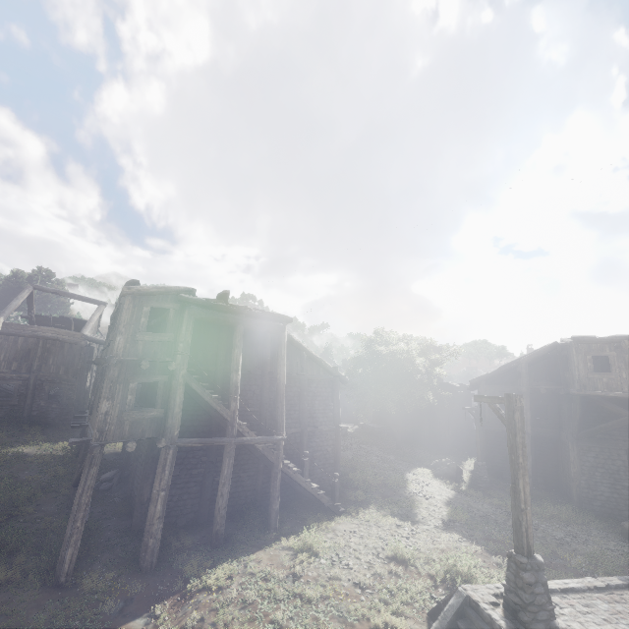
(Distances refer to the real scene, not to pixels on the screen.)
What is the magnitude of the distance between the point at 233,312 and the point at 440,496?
1576 centimetres

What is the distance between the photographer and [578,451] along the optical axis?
18188 mm

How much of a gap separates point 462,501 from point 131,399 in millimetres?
17839

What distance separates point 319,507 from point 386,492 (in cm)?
419

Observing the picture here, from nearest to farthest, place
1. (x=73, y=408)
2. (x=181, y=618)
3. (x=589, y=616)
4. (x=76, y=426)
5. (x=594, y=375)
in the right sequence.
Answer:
(x=589, y=616) → (x=181, y=618) → (x=76, y=426) → (x=594, y=375) → (x=73, y=408)

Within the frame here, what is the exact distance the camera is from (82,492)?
9.96m

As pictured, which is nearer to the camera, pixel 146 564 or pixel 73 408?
pixel 146 564

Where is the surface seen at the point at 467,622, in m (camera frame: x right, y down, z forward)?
(3.51, 7.07, 7.21)

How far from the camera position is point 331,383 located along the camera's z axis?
19125mm

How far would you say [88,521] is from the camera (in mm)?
11680

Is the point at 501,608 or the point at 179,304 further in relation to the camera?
the point at 179,304

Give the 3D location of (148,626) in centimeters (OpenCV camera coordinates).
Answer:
(-445, 839, 845)

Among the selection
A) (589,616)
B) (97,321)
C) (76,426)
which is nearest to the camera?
(589,616)

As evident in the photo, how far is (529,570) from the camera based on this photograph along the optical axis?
6.93 m

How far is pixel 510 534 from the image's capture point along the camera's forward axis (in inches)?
593

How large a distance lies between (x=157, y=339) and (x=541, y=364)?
93.1 feet

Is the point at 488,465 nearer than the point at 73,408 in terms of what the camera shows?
No

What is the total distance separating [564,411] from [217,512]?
20.8 m

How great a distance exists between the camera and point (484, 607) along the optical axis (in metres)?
7.05

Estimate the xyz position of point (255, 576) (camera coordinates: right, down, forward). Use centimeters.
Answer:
(-195, 858, 1030)

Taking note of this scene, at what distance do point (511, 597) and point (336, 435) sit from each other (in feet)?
39.1

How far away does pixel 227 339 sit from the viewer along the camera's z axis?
619 inches

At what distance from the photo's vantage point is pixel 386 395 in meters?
29.1
